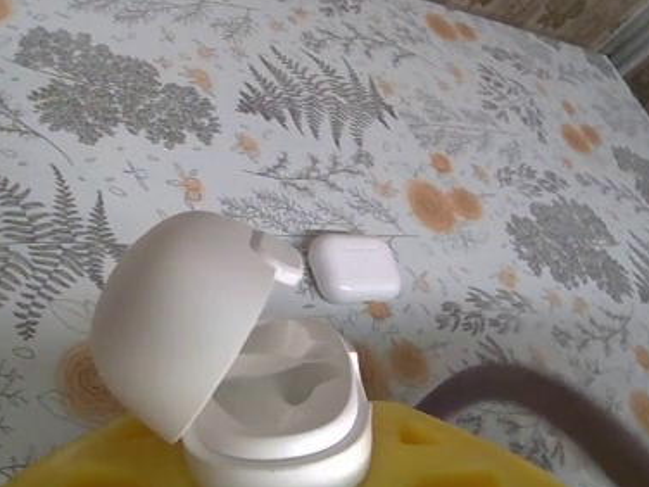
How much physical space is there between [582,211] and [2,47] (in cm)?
50.9

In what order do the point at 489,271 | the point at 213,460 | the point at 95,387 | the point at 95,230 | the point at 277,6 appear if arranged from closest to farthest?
the point at 213,460 < the point at 95,387 < the point at 95,230 < the point at 489,271 < the point at 277,6

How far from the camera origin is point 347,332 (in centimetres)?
40.1

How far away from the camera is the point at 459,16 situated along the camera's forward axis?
73.3cm

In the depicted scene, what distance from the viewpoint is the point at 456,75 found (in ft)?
2.143

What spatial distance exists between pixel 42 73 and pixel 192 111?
0.315 ft

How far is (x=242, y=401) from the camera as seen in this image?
2.91 inches

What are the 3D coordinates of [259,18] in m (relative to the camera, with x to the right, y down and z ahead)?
(-0.052, -0.180, 0.524)

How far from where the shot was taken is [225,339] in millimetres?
69

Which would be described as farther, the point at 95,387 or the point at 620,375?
the point at 620,375

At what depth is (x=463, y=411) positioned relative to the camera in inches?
16.49

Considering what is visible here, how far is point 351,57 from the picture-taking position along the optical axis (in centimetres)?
56.7

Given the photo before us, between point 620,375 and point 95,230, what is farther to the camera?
point 620,375

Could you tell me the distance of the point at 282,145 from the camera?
1.500 feet

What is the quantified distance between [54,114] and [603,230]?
0.498m

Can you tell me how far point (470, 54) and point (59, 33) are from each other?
1.433 ft

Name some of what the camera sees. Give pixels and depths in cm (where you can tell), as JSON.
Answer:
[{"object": "domed lid", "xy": [173, 318], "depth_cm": 6.8}, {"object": "charging case", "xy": [287, 427], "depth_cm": 7.0}, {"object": "dark purplish cable", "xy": [570, 410]}]

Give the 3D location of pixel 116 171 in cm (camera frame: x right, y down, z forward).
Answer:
(-11.7, -4.0, 36.8)
